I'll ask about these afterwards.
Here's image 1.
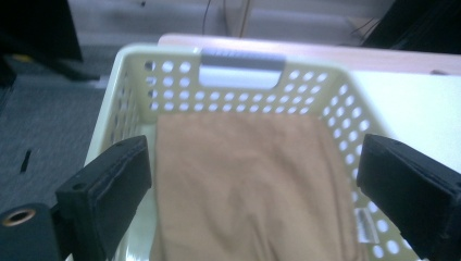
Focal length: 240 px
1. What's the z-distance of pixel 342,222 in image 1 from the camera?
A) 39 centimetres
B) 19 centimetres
B)
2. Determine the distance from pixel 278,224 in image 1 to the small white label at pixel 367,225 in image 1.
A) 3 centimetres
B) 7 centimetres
B)
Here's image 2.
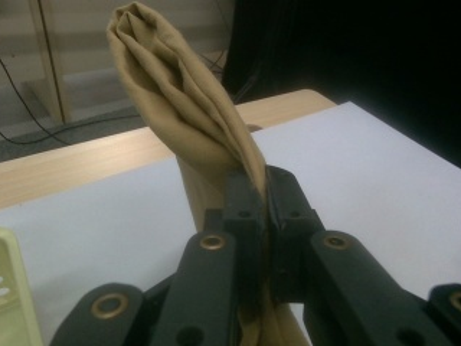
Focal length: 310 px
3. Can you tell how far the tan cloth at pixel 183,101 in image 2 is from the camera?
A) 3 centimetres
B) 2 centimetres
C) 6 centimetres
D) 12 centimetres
D)
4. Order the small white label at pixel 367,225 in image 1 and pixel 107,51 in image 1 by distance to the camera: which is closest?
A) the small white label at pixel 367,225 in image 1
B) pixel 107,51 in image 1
A)
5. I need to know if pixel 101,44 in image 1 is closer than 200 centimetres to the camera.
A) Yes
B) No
A)
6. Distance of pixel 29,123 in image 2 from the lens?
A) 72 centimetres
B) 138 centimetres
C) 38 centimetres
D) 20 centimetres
B)
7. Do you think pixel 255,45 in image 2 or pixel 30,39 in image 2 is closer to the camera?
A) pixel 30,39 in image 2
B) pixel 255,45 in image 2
A)
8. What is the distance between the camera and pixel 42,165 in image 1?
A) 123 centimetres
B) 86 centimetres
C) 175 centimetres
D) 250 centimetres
B)
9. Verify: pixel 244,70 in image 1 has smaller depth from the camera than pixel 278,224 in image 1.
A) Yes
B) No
B)
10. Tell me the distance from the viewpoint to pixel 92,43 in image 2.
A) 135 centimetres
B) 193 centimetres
A)
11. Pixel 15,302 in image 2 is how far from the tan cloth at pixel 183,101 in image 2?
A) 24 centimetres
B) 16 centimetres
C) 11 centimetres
A)
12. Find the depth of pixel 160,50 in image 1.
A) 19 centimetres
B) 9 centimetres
A)
